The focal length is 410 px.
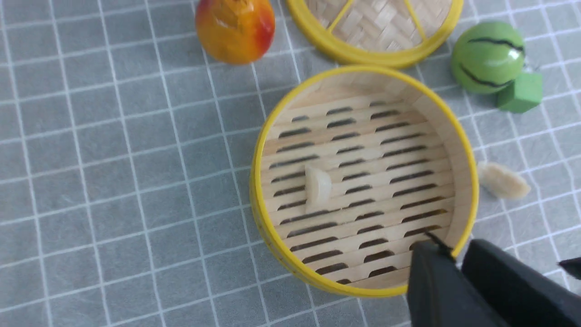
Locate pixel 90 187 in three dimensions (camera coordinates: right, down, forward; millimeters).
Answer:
(-204, 19, 413)

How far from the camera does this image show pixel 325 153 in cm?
42.3

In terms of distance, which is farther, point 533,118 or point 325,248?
point 533,118

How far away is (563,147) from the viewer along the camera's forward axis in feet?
1.73

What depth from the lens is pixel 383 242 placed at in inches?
16.22

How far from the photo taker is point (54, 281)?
0.39m

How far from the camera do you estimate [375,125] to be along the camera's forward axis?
0.44 m

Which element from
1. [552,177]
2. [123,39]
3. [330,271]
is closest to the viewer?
[330,271]

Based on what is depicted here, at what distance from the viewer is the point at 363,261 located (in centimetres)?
40.6

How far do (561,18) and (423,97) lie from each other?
13.11 inches

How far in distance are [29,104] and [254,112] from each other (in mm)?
229

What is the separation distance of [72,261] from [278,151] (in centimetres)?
22.6

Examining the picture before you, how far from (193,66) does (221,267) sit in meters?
0.22

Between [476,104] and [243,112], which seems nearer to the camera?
[243,112]

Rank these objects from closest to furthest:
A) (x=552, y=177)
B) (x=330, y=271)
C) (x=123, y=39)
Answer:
(x=330, y=271)
(x=123, y=39)
(x=552, y=177)

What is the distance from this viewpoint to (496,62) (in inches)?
16.91

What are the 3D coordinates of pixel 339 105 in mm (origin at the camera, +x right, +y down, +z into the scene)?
(49, -68, 440)

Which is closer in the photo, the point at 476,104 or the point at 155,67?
the point at 155,67

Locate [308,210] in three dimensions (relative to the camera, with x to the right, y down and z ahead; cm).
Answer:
(1.5, 4.2, 41.3)

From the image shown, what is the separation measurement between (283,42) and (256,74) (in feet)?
0.17

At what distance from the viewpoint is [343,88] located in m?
0.43

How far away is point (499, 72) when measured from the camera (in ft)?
1.43

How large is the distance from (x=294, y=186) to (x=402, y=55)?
20.9cm
